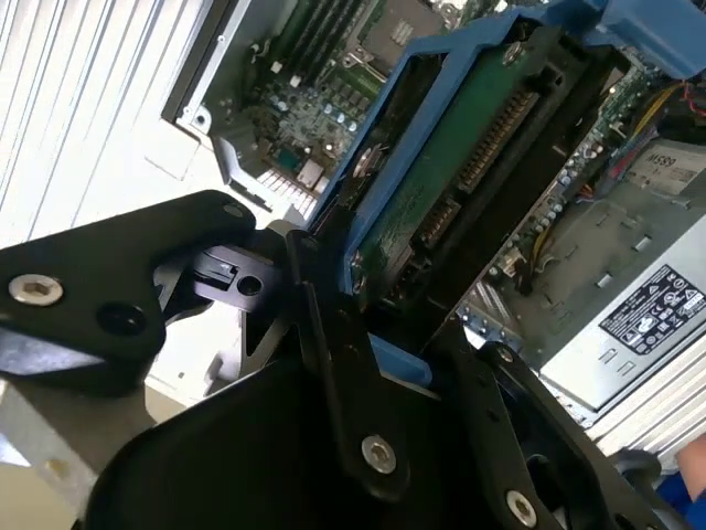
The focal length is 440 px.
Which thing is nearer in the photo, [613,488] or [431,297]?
[613,488]

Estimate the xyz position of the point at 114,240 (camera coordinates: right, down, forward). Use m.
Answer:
(-0.046, -0.004, 0.083)

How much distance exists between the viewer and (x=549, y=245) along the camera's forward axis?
0.437m

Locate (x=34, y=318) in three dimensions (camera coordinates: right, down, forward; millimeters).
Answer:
(-46, 8, 62)

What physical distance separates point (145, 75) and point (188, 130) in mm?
90

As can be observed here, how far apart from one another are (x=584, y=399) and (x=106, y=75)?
470 millimetres

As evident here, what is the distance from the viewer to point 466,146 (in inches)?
4.33

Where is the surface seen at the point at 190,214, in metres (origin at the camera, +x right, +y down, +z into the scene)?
(-0.037, -0.011, 0.100)

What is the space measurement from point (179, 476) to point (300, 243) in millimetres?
72

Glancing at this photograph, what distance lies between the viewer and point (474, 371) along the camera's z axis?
4.06 inches

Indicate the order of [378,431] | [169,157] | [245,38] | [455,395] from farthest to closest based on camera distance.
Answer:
[245,38], [169,157], [455,395], [378,431]

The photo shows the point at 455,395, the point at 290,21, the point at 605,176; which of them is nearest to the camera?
the point at 455,395

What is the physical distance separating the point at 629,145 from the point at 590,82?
0.309 metres

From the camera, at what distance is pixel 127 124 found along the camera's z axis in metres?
0.362

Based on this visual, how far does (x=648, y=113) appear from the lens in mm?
341

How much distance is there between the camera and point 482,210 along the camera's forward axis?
109mm

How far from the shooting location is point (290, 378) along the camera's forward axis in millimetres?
83

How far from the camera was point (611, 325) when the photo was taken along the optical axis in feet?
1.089

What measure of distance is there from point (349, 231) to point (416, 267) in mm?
34

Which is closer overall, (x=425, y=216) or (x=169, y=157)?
(x=425, y=216)

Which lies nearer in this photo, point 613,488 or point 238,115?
point 613,488

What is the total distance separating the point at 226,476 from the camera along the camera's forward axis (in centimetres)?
6.1

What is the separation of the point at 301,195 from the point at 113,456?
361 mm
